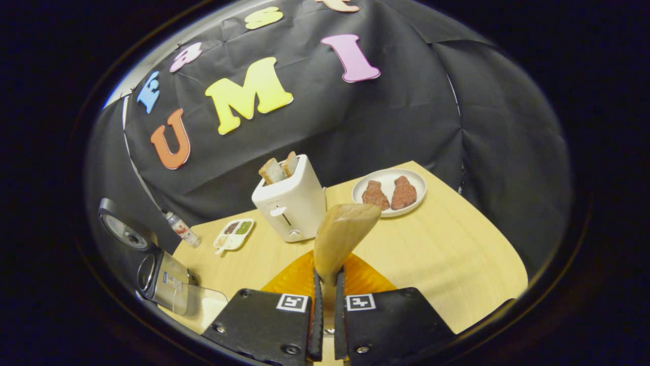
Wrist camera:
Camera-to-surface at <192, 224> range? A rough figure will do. 720 mm
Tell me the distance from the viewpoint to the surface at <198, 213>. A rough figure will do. 698 mm
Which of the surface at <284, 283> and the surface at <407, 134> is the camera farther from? the surface at <407, 134>
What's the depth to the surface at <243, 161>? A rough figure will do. 631 mm
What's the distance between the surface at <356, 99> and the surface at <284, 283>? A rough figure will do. 668 mm
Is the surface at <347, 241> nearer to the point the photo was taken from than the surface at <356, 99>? yes
